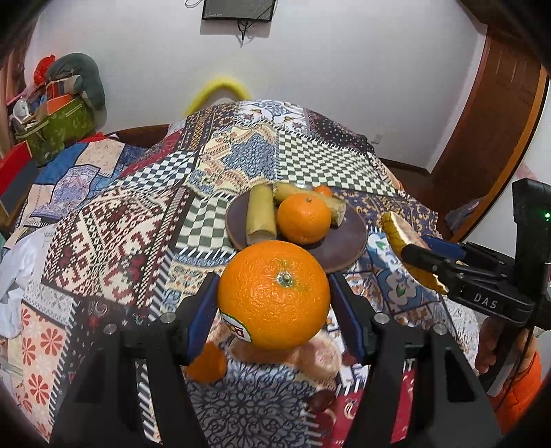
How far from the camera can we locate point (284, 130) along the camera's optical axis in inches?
19.20

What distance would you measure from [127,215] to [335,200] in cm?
28.7

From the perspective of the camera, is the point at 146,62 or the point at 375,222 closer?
the point at 375,222

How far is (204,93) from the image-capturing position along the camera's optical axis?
1.10 m

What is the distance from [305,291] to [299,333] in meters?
0.02

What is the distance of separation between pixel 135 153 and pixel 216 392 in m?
0.85

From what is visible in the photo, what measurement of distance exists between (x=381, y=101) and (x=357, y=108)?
8.76 inches

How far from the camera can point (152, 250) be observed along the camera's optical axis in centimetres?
20.6

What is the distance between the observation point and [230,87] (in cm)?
111.0

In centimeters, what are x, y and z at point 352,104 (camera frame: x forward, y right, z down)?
(131.5, 56.0, -86.2)

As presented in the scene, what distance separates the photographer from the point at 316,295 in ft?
0.32

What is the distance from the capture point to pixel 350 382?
148mm

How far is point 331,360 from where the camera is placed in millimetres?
158

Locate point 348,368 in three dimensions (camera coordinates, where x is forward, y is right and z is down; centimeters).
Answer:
(16.0, 7.0, 14.1)

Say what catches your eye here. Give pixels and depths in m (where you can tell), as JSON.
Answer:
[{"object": "dark round plate", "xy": [348, 241], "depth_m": 0.268}, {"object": "patchwork cloth", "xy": [138, 221], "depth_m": 0.221}, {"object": "wooden door", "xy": [489, 131]}, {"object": "small tangerine", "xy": [323, 190], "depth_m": 0.322}, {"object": "large orange", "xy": [274, 295], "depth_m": 0.091}]

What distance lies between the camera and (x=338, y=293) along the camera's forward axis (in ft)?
0.32

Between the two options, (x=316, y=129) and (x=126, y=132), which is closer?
(x=316, y=129)
